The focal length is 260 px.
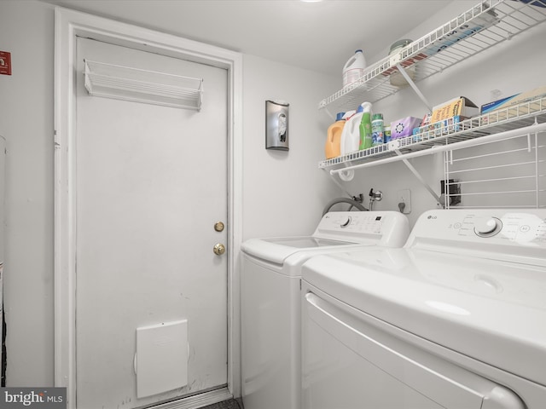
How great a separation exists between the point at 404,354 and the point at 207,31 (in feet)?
6.39

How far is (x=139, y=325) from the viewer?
1.69 metres

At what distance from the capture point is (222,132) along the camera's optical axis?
1932 millimetres

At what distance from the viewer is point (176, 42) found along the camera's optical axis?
1703 millimetres

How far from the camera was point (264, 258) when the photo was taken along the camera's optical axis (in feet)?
4.44

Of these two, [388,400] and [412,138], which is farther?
[412,138]

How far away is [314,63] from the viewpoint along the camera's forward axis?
2045 mm

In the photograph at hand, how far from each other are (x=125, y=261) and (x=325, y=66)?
203cm

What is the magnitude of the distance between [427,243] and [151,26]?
6.58 feet

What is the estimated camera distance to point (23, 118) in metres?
1.40

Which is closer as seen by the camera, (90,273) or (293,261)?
(293,261)

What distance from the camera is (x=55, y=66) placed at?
143 centimetres

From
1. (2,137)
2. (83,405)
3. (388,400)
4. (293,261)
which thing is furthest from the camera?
(83,405)

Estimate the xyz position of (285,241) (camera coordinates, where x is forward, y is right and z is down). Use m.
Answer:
(1.67, 0.08, 0.24)

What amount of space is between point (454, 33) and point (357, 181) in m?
1.16

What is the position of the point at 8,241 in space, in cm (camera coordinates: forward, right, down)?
(137, -137, 19)

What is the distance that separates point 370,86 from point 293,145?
67 cm

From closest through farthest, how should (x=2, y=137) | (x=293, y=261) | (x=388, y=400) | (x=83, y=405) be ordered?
(x=388, y=400), (x=293, y=261), (x=2, y=137), (x=83, y=405)

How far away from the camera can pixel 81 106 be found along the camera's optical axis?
62.3 inches

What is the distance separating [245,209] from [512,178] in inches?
57.4

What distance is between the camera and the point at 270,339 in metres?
1.28

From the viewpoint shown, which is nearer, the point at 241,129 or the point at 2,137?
the point at 2,137

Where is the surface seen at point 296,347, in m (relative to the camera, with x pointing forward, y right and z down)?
(1.09, 0.10, 0.59)
